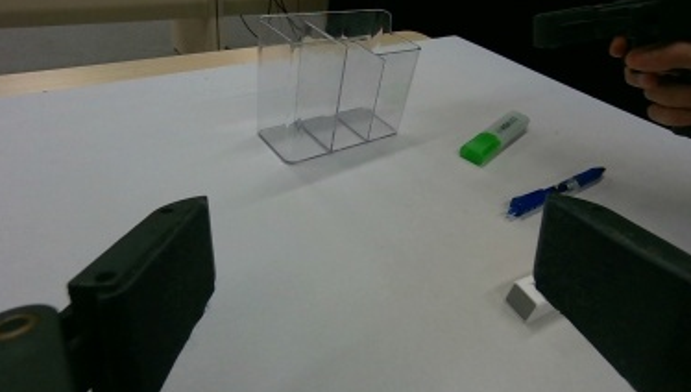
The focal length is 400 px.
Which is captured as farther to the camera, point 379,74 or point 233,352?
point 379,74

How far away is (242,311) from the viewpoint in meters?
0.219

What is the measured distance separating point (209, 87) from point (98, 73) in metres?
0.147

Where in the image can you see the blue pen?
[555, 187]

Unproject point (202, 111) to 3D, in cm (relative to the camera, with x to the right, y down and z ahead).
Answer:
(-13.5, -7.9, 37.5)

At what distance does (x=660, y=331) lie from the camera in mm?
73

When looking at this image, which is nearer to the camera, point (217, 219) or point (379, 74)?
point (217, 219)

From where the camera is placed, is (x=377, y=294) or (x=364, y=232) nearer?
(x=377, y=294)

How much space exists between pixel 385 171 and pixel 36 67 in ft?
6.814

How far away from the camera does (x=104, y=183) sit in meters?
0.280

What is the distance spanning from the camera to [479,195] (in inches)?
13.19

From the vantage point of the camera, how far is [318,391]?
19.2 centimetres

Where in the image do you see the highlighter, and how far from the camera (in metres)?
[492, 135], 0.387 metres

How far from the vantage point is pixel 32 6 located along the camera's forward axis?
128.8 centimetres

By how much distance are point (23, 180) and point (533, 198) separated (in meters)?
0.376

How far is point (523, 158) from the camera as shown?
0.393 metres

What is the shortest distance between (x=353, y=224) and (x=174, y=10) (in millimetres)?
1611

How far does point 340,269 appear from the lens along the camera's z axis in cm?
25.2

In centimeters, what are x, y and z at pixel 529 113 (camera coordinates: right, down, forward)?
(22.0, -9.9, 47.8)

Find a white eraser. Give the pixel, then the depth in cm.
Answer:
(523, 298), 23.5 cm
